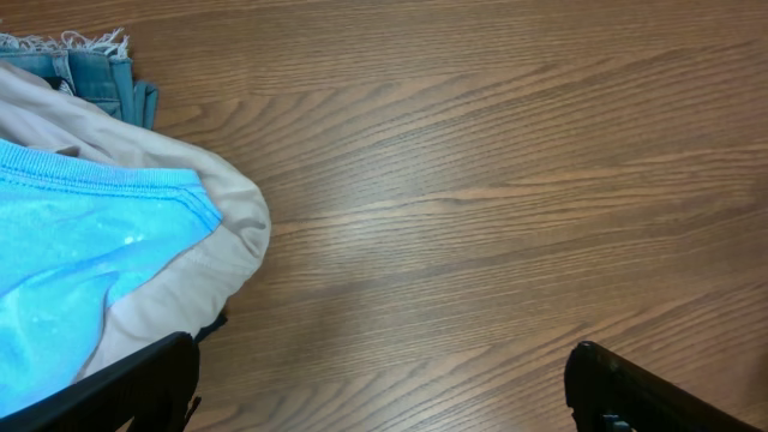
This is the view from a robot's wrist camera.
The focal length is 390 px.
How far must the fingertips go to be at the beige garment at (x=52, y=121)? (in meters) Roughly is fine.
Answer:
0.27 m.
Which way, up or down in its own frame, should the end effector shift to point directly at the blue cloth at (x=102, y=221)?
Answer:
Down.
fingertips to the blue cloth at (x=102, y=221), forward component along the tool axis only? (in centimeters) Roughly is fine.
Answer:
14 cm.
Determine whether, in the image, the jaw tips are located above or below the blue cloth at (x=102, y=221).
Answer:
Below.
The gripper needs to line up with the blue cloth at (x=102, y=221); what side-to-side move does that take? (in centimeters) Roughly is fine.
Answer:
Left 18 cm.
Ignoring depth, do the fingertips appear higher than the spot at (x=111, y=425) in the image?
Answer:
Yes.
